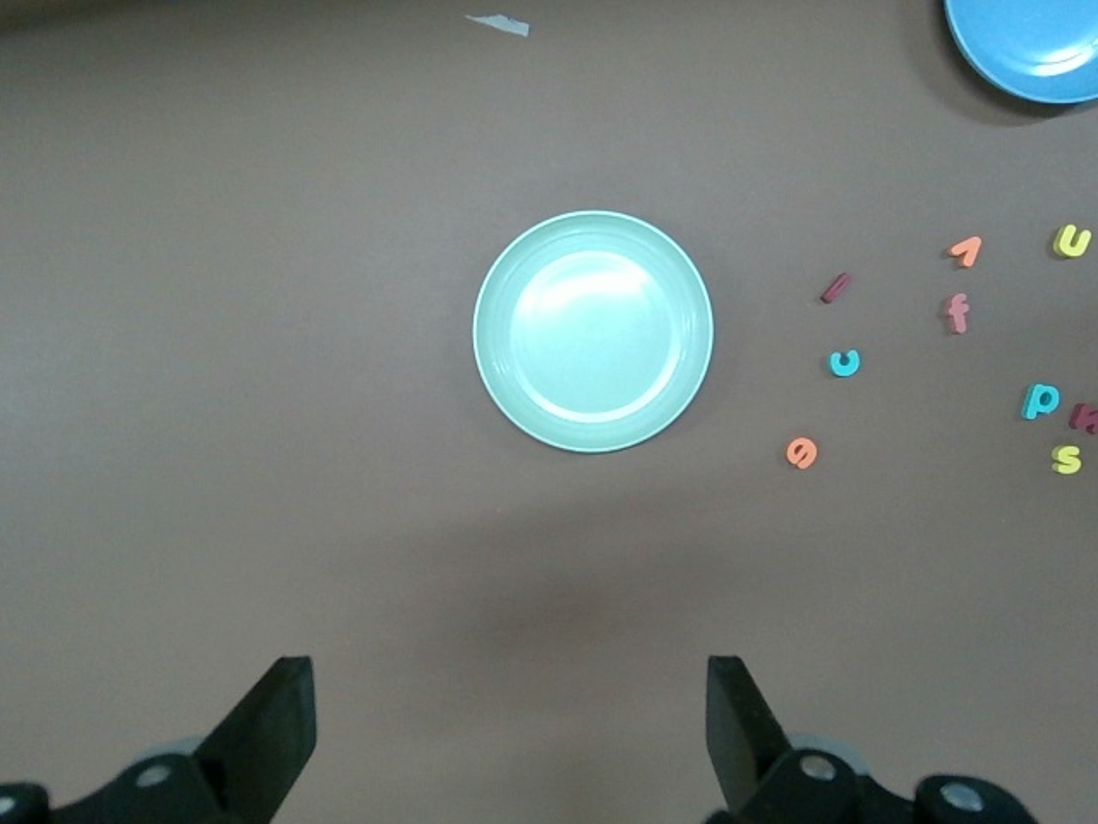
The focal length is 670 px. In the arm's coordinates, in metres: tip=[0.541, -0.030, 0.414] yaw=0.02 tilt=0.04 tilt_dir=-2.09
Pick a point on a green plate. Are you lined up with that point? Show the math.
Green plate: at (592, 318)
Spot straight below the gripper: (552, 435)
Error right in the image ~ 0.036 m
Error up in the image ~ 0.097 m
Image right, in the arm's axes = (cos(yaw), sin(yaw)) = (cos(0.02), sin(0.02)) = (1.000, 0.020)
Image up, in the arm's axes = (-sin(yaw), cos(yaw)) = (-0.020, 1.000)
Move = error right * image right + error up * image up = 0.036 * (1.000, 0.020) + 0.097 * (-0.020, 1.000) = (0.034, 0.098) m
Target = tip + move = (0.541, -0.030) + (0.034, 0.098) = (0.575, 0.068) m
Distance to move = sqrt(0.034**2 + 0.098**2) = 0.104 m
Lined up (within 0.02 m)? 0.104 >= 0.02, so no
